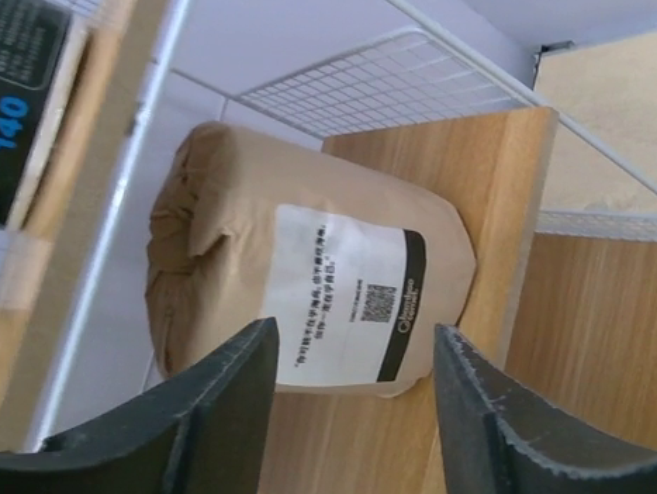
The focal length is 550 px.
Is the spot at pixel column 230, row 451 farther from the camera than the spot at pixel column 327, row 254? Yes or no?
No
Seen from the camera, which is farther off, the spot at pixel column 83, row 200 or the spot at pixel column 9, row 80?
The spot at pixel column 9, row 80
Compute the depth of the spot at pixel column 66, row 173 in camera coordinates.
168 mm
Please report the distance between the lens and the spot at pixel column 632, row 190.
445 mm
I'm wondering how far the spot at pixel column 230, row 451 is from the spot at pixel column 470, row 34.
545 mm
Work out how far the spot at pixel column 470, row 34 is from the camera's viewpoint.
554 mm
